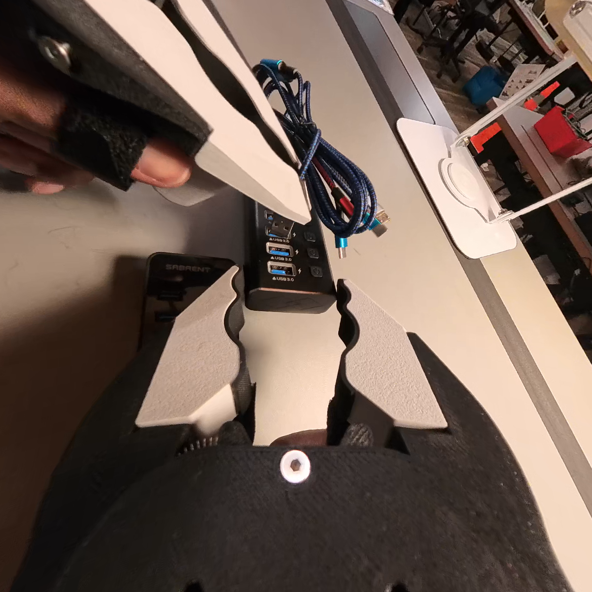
depth reading for point column 566, row 160 ... 137.1 cm.
z offset point column 550, row 170 from point column 417, row 158 ... 86.2 cm.
point column 110, row 420 depth from viewpoint ... 6.2 cm.
farther object (point column 248, row 297 | point column 316, row 333) ... Point column 316, row 333.
point column 199, row 78 depth (from camera) ... 8.4 cm.
distance from point column 316, row 333 to point column 110, row 420 ... 14.5 cm.
